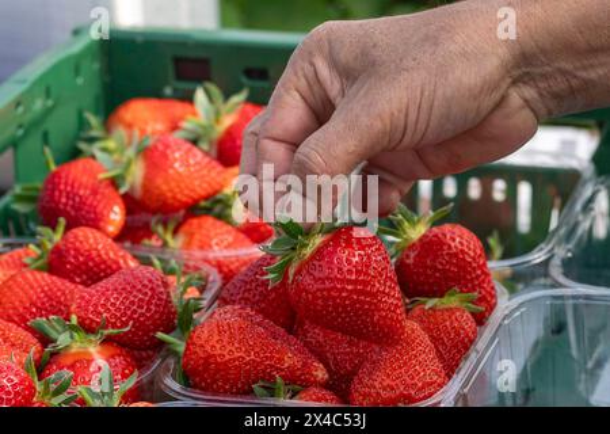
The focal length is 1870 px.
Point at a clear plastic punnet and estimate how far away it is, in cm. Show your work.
Position in the image: (231, 400)
Opposite edges: (155, 398), (475, 357)
Size in pixels = √((475 − 155)² + (398 − 357)²) = 323 px
Actual size ≈ 13.5 cm
Distance = focal length × actual size / size in pixels = 1870 × 13.5 / 323 = 78.2 cm
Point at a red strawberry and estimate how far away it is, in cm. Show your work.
Position in the image: (246, 354)
Opposite edges: (186, 347), (323, 366)
Size in pixels = √((323 − 186)² + (366 − 347)²) = 138 px
Actual size ≈ 5.7 cm
Distance = focal length × actual size / size in pixels = 1870 × 5.7 / 138 = 77.2 cm
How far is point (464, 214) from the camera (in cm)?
106.8
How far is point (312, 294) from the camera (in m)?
0.768
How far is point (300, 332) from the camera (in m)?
0.795
